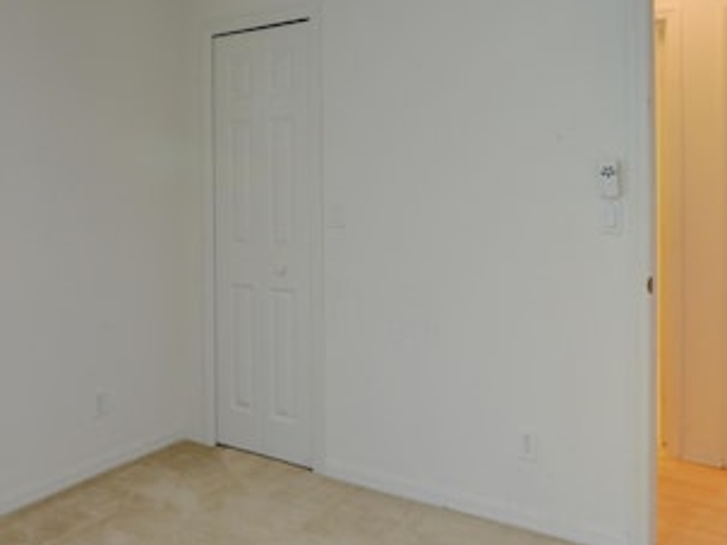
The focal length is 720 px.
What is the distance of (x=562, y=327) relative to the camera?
112 inches

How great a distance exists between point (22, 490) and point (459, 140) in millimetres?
2316

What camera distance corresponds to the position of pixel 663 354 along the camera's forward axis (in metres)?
3.77

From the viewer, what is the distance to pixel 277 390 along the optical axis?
3.59m

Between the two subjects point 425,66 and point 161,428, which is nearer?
point 425,66

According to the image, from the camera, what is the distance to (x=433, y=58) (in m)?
2.96

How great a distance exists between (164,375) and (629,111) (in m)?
2.52

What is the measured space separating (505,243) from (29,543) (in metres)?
2.12

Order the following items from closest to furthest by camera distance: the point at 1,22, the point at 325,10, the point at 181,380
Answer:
1. the point at 1,22
2. the point at 325,10
3. the point at 181,380

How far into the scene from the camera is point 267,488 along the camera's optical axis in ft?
10.7

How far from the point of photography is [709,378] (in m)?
3.65

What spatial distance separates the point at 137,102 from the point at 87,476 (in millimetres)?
1764

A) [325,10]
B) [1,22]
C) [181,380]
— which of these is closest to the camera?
[1,22]

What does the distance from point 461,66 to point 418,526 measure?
71.7 inches

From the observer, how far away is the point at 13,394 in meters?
2.93

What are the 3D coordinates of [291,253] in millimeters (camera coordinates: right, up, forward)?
(-357, 100, 3468)

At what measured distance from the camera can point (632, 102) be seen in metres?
2.59

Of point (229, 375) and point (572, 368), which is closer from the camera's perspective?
point (572, 368)

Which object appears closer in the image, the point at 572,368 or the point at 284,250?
the point at 572,368

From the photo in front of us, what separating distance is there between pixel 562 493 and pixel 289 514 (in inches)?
41.5

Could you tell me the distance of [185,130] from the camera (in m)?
3.68

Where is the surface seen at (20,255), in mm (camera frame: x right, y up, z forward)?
(-1445, 69, 2902)

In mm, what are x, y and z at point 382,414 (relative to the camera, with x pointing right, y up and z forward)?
(68, -604, 3285)
